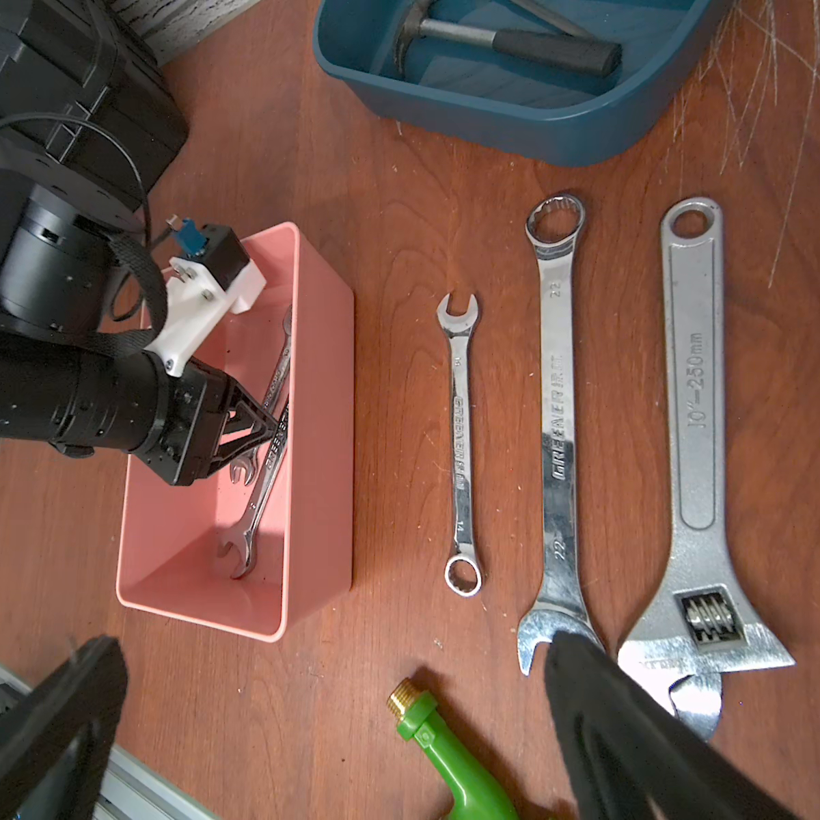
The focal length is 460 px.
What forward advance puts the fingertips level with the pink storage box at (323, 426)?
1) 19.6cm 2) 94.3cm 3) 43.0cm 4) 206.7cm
1

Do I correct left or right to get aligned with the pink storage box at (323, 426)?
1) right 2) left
2

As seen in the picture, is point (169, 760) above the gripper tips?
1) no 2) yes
1

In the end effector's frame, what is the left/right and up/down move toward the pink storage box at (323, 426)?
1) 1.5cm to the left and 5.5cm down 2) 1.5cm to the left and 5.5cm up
1

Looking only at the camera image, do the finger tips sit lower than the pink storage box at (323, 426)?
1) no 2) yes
2

